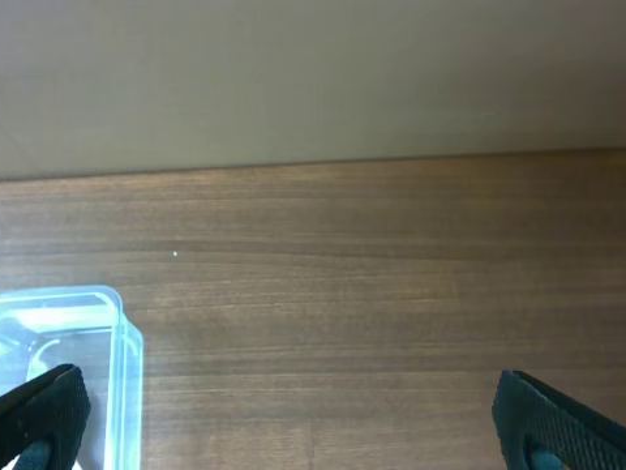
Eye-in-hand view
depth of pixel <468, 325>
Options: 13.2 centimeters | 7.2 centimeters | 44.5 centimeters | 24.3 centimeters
44.5 centimeters

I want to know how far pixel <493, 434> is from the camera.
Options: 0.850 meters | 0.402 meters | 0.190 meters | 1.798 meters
0.402 meters

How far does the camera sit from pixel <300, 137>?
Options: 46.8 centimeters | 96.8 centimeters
46.8 centimeters

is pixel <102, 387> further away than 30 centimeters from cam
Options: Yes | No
Yes

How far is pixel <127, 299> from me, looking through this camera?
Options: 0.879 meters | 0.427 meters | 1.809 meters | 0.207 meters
0.427 meters

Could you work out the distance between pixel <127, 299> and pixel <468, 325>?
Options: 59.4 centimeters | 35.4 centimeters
35.4 centimeters

